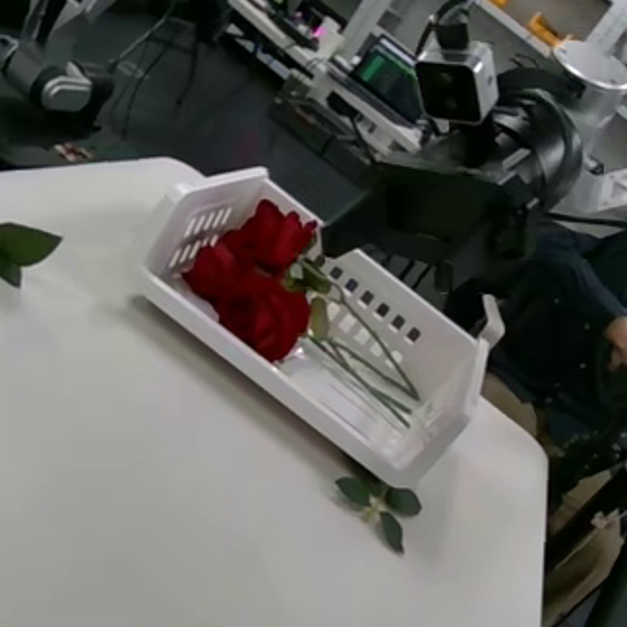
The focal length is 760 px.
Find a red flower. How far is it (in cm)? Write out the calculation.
Position in the image: (273, 242)
Endpoints: (255, 263), (280, 210)
Size in the image = √((280 - 255)² + (263 - 210)²) = 59 px
Real size ≈ 6.3 cm
Depth = focal length · real size / size in the image = 760 · 6.3 / 59 = 81.2 cm
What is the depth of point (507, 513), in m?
0.906
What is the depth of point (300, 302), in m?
0.790
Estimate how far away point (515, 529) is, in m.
0.888
